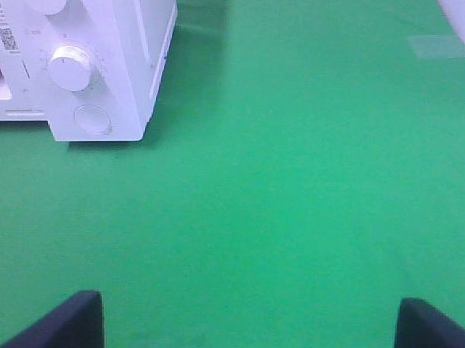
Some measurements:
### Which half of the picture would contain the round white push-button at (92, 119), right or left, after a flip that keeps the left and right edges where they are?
left

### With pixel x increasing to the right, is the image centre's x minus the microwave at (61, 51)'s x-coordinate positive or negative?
positive

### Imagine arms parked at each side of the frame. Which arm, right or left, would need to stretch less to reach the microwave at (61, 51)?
left

